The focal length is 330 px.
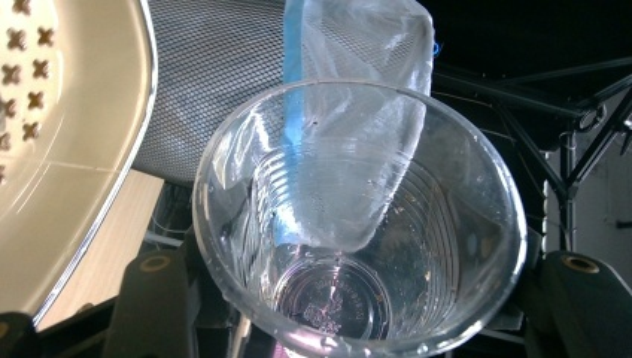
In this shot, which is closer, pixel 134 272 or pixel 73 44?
pixel 134 272

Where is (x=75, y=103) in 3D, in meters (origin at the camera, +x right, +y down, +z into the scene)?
(-0.095, -0.030, 0.128)

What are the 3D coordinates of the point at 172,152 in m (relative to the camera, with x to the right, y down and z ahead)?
(-0.121, -0.022, 0.273)

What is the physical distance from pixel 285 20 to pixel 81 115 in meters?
0.145

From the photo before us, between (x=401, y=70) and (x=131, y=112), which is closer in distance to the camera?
(x=131, y=112)

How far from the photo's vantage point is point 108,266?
0.394 m

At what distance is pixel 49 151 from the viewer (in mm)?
125

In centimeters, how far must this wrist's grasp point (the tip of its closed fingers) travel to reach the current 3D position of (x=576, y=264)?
6.5

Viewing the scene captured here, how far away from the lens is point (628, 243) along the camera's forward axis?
1444 mm

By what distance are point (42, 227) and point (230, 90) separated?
0.512ft

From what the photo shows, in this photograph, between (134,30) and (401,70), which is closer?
(134,30)

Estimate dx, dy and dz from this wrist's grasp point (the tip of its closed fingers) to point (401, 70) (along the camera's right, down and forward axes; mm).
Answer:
(51, -82, 114)

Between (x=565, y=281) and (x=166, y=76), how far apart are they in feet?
0.853

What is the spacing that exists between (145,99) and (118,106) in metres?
0.011

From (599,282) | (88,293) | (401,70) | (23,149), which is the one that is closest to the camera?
(599,282)

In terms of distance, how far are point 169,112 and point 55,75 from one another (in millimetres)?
135

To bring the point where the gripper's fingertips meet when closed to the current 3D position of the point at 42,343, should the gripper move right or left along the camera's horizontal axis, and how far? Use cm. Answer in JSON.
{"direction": "left", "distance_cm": 5.8}

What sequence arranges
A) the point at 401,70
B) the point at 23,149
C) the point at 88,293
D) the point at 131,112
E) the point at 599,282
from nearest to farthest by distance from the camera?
1. the point at 599,282
2. the point at 23,149
3. the point at 131,112
4. the point at 401,70
5. the point at 88,293

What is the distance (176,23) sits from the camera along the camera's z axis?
0.238m

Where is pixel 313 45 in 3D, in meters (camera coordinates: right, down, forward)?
(-0.001, -0.092, 0.223)

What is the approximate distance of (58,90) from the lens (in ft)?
0.403

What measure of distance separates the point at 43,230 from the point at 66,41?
70 mm

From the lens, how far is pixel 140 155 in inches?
11.34

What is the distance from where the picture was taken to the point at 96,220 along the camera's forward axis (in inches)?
4.93

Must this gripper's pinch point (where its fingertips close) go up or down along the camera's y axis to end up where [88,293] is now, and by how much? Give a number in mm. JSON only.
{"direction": "down", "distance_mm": 124}

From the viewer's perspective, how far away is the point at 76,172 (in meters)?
0.127

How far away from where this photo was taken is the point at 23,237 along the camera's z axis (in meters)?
0.117
